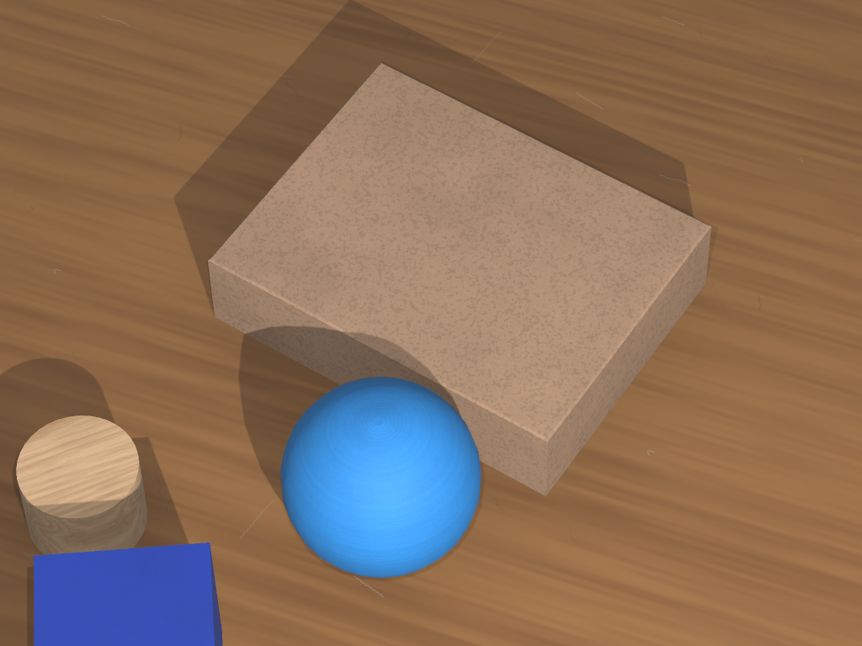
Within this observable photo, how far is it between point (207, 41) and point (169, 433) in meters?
0.18

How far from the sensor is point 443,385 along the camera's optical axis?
1034mm

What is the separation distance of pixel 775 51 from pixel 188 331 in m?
0.25

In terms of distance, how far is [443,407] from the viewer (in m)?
1.00

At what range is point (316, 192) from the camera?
1.08 m

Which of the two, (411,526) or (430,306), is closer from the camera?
(411,526)

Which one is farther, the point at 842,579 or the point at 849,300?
the point at 849,300

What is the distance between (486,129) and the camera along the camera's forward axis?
1098 millimetres

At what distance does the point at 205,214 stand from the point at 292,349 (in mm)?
75

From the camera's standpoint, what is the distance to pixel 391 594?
3.369 feet

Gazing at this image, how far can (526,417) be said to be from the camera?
3.363 feet

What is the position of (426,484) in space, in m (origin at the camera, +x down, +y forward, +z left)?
(0.052, 0.985, 0.001)

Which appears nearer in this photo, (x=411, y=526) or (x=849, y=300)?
(x=411, y=526)

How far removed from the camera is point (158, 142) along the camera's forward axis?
1.14 meters

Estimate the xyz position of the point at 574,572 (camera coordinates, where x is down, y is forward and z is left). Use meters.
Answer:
(0.084, 1.031, -0.049)

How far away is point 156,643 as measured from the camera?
3.125 feet

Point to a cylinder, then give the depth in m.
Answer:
[82, 487], 1.015 m

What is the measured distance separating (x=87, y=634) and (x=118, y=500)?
0.07 metres
